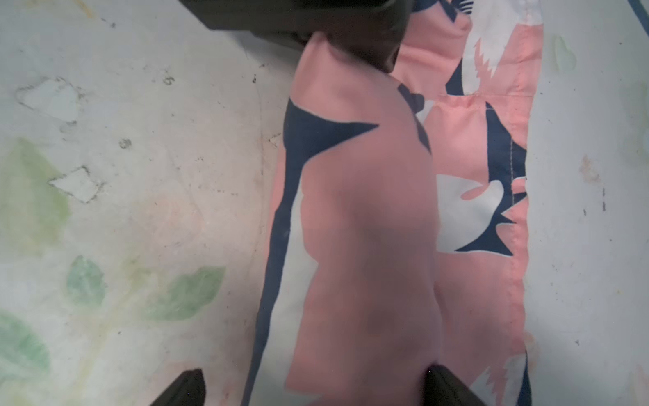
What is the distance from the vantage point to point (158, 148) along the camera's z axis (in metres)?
0.128

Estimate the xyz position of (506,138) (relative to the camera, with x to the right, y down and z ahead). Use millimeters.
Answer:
(119, -39, 195)

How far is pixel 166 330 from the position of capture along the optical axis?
119 mm

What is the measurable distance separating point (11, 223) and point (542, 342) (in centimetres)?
33.0

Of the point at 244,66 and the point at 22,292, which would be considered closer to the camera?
the point at 22,292

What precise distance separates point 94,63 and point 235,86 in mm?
64

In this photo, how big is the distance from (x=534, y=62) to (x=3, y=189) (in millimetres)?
300

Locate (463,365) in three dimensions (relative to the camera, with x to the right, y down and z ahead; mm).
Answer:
(84, 92, 170)

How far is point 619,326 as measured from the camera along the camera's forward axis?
26.6cm

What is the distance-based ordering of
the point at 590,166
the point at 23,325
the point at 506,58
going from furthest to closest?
1. the point at 590,166
2. the point at 506,58
3. the point at 23,325

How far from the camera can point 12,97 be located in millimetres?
108

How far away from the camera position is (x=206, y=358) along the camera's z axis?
125 mm

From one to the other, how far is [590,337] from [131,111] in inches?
14.49

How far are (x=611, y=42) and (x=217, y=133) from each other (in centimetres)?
41.8

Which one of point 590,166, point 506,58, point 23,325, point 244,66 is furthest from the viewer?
point 590,166

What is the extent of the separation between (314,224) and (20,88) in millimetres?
137

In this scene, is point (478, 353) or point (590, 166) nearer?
point (478, 353)

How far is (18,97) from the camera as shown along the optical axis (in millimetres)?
109

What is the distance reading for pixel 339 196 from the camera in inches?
3.84

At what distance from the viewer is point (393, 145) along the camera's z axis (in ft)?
0.345

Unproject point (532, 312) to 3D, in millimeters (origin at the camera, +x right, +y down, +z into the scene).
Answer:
(158, 79, 221)

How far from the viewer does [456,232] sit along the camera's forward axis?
0.590ft

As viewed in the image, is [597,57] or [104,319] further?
[597,57]
